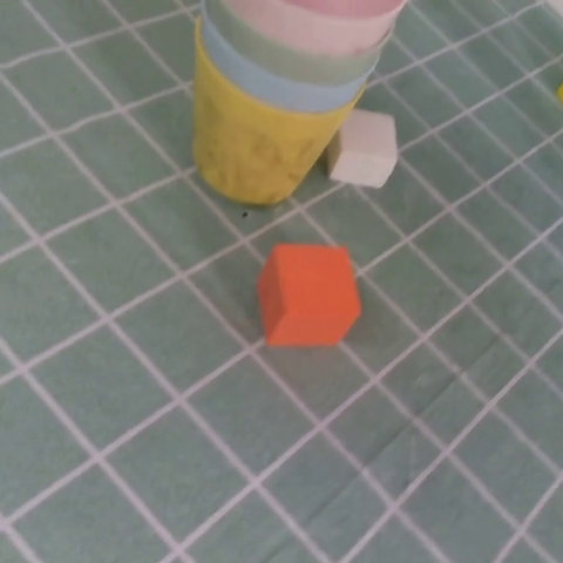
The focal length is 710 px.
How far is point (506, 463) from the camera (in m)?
0.348
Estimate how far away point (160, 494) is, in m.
0.281
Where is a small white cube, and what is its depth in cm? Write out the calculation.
Pixel: (365, 148)
Edge pixels: (355, 184), (369, 111)
Span in pixels = sqrt((369 - 355)^2 + (184 - 111)^2) = 74 px
True span ≈ 4.1 cm
Distance = focal length * true span / span in pixels = 710 * 4.1 / 74 = 39.3 cm
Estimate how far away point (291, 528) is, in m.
0.294
